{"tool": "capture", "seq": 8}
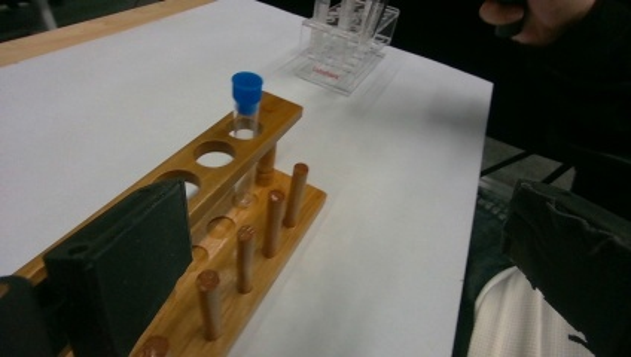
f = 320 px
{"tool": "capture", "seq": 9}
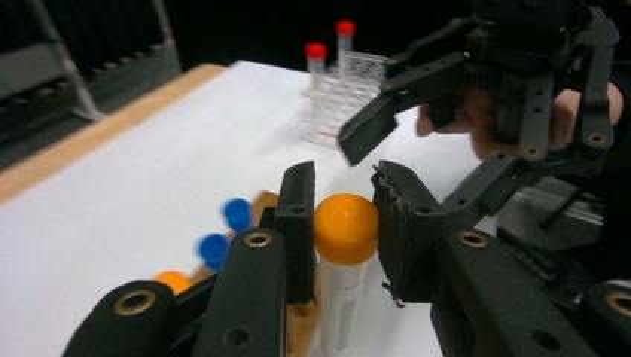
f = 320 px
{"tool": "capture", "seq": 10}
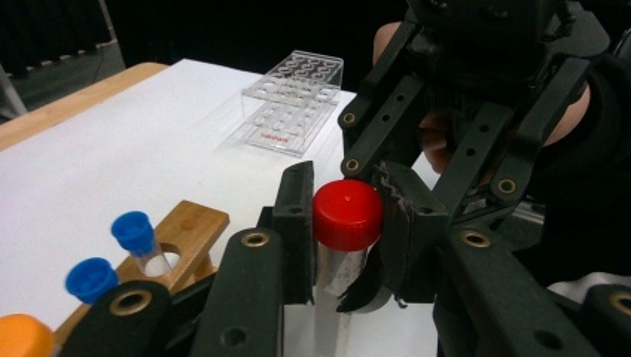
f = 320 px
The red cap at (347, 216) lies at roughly 90 mm from the camera.
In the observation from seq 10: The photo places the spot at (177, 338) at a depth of 60 mm.
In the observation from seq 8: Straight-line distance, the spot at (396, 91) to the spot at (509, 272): 263 mm.
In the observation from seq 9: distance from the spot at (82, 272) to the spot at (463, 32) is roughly 363 mm
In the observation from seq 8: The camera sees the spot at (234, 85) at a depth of 165 mm.
